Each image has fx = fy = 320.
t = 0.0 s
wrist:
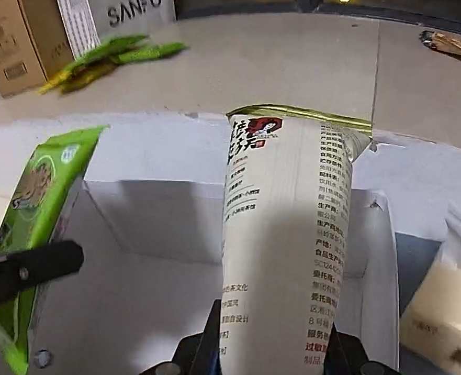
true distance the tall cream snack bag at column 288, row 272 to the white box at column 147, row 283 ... 27.1 cm
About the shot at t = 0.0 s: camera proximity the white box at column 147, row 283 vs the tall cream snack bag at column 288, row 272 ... the tall cream snack bag
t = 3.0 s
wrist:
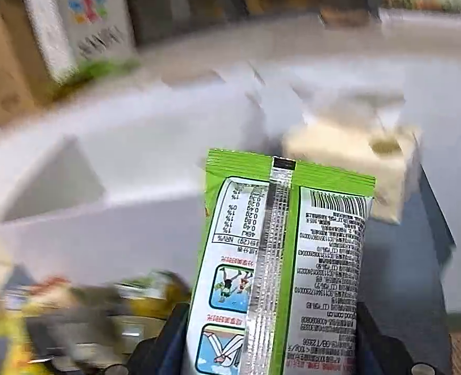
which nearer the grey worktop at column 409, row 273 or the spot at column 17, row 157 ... the grey worktop at column 409, row 273
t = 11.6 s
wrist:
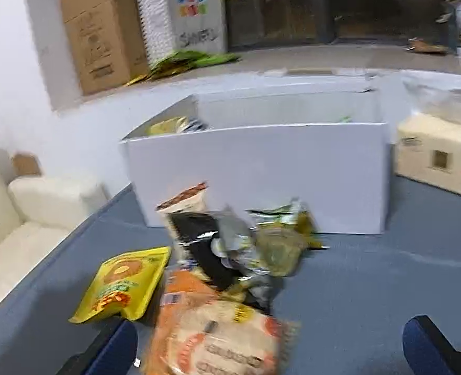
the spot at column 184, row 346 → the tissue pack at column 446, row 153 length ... 34.4 cm
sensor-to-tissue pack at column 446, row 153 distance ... 31.7 cm
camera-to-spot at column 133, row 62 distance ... 88.0 cm
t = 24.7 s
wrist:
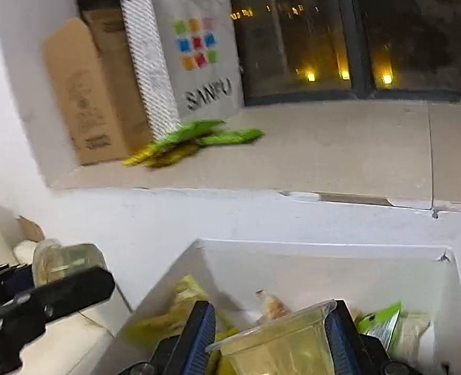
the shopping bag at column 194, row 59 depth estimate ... 79.3 cm
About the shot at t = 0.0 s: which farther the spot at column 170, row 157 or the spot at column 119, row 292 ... the spot at column 170, row 157
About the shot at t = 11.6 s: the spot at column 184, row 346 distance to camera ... 19.2 cm
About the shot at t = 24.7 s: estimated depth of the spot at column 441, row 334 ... 22.6 cm
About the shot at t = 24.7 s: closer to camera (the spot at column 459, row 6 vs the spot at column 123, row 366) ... the spot at column 123, row 366
